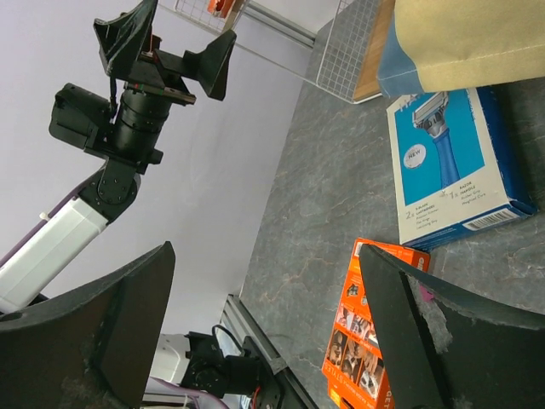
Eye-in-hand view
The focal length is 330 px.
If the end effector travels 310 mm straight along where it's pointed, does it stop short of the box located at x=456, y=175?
No.
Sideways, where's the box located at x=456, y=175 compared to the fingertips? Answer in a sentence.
The side-to-side move that centers the gripper on the box located at x=456, y=175 is 6.9 in to the right.
